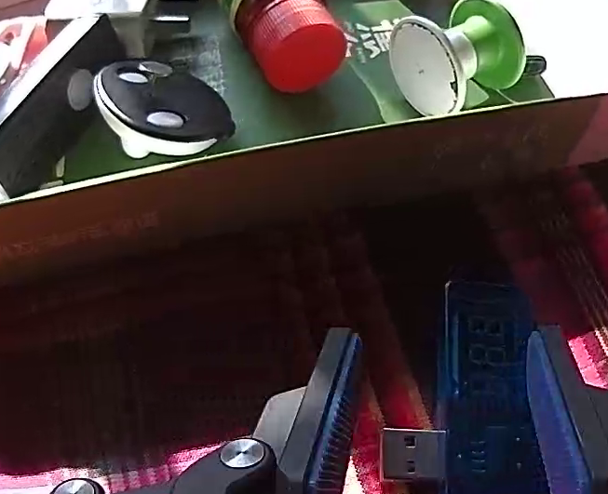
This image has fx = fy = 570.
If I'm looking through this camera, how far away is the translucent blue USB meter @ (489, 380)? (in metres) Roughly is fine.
I'd say 0.12 metres.
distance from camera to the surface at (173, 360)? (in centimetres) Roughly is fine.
The surface at (173, 360) sits about 14 centimetres away.
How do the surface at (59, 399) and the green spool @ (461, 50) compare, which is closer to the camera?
Closer: the surface at (59, 399)
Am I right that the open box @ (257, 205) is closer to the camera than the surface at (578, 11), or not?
Yep
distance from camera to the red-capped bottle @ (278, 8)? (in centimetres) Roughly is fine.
I'd say 17 centimetres.
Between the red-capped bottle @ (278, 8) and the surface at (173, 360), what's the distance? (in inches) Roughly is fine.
4 inches
